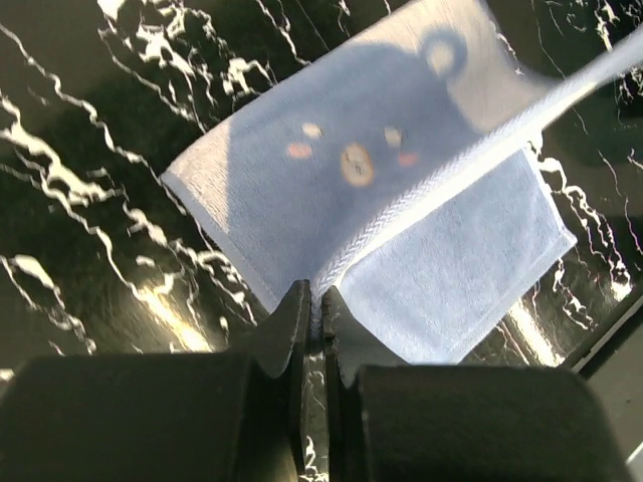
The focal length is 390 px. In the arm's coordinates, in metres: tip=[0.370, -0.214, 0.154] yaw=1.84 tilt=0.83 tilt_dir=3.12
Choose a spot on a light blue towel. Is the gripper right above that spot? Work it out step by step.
Light blue towel: at (299, 185)
Spot straight below the gripper: (267, 260)
Offset right in the picture ≈ 0.022 m
Offset up in the picture ≈ 0.050 m
Picture right, in the arm's axes = (cos(yaw), sin(yaw)) = (cos(1.84), sin(1.84)) = (-0.266, 0.964)
Picture up, in the arm's axes = (-sin(yaw), cos(yaw)) = (-0.964, -0.266)
Move = offset right * picture right + offset up * picture up = 0.022 * (-0.266, 0.964) + 0.050 * (-0.964, -0.266) = (-0.054, 0.008) m
New position = tip + move = (0.370, -0.214) + (-0.054, 0.008) = (0.316, -0.206) m
Length of the move = sqrt((-0.054)^2 + 0.008^2) = 0.055 m
Lined up (within 0.02 m)? 0.055 >= 0.02, so no
